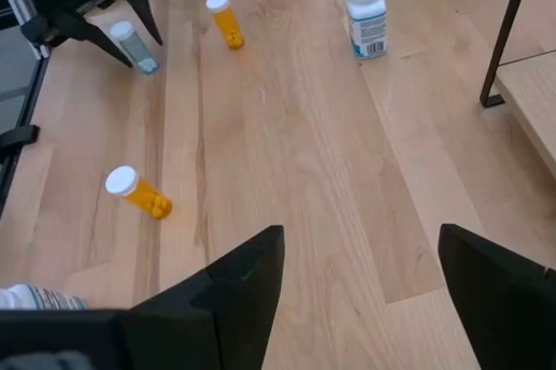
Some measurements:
> If I poke the white cap near (124, 176) on its right side, will it slide toward the centre of the photo?
[A] no [B] yes
[A]
> From the camera's view, if the gripper moved a little rightward, would the space between it and the white cap near (124, 176) get larger or smaller?
[A] smaller [B] larger
[B]
